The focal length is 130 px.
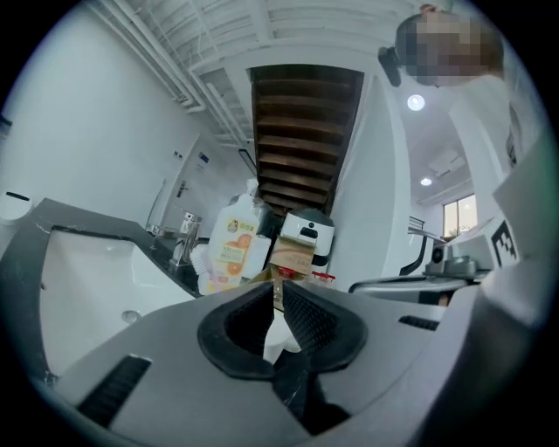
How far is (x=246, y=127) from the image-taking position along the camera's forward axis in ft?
7.127

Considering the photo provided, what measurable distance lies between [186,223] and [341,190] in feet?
6.758

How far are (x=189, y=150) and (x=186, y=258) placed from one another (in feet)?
8.100

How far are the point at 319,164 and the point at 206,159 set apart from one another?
7.262 feet

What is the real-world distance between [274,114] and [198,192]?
6.700ft

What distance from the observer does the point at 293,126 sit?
1.421m

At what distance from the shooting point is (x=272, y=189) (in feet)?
7.723

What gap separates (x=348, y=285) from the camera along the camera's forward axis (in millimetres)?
747

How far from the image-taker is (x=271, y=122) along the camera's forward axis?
1.488m

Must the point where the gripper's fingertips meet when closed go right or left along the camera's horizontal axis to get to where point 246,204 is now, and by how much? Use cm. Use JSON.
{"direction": "left", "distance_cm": 9.1}

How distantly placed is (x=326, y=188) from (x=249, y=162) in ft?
6.868

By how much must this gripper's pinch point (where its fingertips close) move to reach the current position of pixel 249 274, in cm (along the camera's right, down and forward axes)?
(-23.2, 34.3, 81.9)

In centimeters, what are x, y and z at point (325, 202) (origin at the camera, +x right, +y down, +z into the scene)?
(79.4, -33.6, 219.8)

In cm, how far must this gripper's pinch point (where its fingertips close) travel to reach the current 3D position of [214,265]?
23.0

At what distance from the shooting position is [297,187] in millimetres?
2234

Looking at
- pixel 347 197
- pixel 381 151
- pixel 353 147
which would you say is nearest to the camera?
pixel 381 151

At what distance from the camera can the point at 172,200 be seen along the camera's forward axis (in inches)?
74.79

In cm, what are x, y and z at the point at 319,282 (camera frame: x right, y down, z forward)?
(28.6, 44.0, 87.8)

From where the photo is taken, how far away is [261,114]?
151.1 cm

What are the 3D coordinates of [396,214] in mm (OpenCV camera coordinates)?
(532, -33, 487)

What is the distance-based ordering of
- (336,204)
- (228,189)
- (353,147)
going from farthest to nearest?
(228,189), (336,204), (353,147)

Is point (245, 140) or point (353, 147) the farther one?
point (245, 140)

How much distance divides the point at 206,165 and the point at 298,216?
91.97 inches

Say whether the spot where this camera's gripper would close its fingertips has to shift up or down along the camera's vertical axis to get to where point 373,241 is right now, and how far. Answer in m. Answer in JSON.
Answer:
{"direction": "down", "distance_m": 0.055}

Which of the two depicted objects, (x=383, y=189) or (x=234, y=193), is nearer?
(x=383, y=189)

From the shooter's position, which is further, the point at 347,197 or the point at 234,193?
the point at 234,193

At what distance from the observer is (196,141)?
78.05 inches
